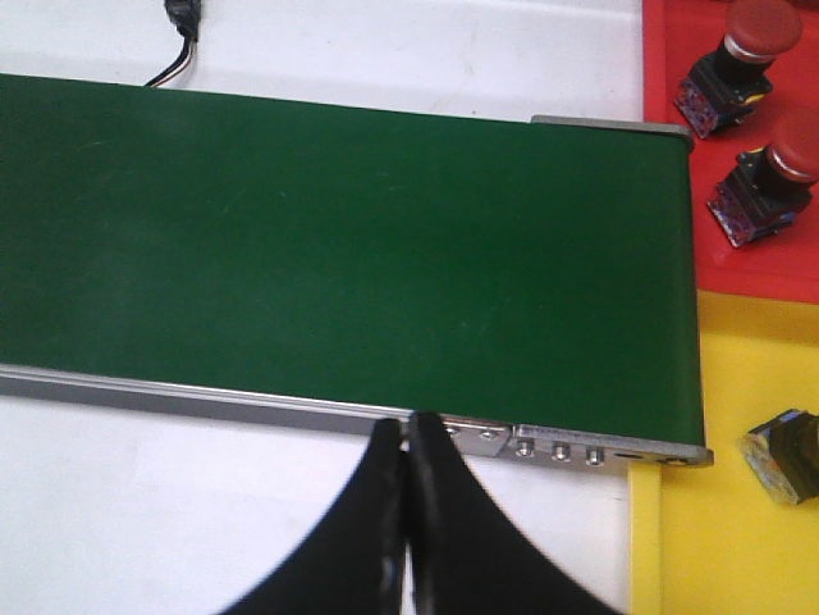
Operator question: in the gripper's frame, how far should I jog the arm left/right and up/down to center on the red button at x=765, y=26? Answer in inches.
right by 7.1 in and up by 3.3 in

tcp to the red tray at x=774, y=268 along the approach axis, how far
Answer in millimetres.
around 240 mm

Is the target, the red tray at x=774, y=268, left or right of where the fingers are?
right

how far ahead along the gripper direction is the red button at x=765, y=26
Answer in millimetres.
around 257 mm

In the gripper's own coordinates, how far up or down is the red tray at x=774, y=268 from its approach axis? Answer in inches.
down by 1.6 in

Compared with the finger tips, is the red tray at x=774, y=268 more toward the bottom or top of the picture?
top

